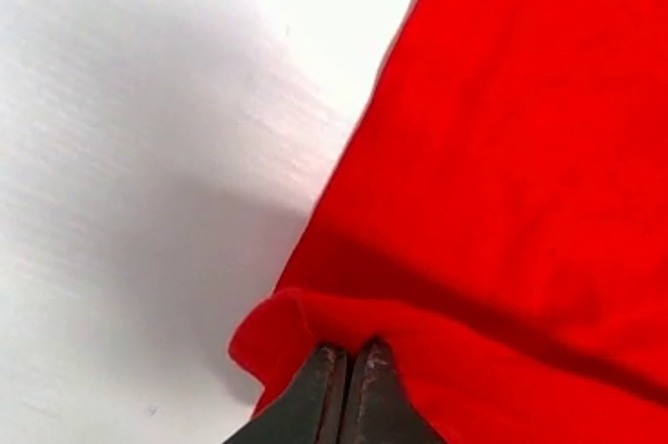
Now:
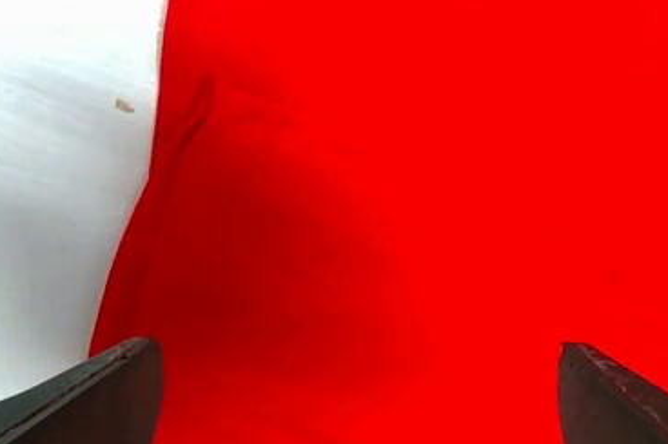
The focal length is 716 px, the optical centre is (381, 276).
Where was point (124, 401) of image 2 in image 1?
on the gripper
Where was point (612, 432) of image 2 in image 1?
on the gripper
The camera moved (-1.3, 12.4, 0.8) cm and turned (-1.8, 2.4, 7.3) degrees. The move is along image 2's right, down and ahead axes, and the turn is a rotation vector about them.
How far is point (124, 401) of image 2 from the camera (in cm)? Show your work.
Match in image 1: it moves with the camera, so can't triangulate
Depth ≈ 13.1 cm
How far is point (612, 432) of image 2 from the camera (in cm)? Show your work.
Match in image 1: it moves with the camera, so can't triangulate
Depth ≈ 11.4 cm
